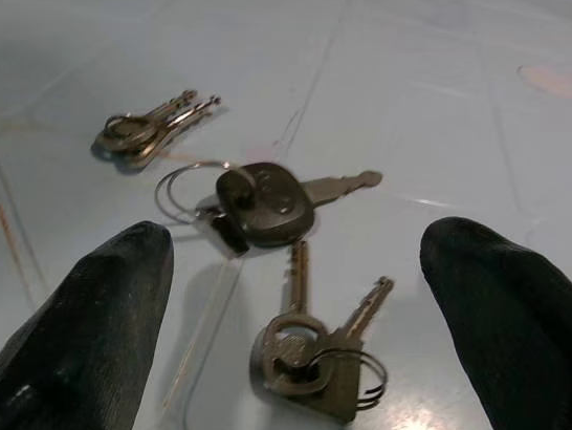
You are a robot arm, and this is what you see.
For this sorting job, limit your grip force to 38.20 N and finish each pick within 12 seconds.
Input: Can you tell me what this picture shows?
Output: Three groups of keys with metal rings lie on a pale, shiny surface, with two dark gripper fingers reaching in from the bottom corners.
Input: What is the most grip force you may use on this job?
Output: The grip force limit is 38.20 N.
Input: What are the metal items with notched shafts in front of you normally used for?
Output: Opening and closing locks
Input: which is nearer, the black-headed key near (262, 202) or pixel (201, 97)
Output: The black-headed key near (262, 202)
Input: Is pixel (170, 188) nearer to the point the photo was taken from than pixel (232, 147)? Yes or no?
Output: Yes
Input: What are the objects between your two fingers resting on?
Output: A pale, glossy surface
Input: Answer this for the image: pixel (306, 334) closer to the camera than pixel (190, 186)? Yes or no?
Output: Yes
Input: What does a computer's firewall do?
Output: It monitors network traffic and blocks connections that its rules don't allow.
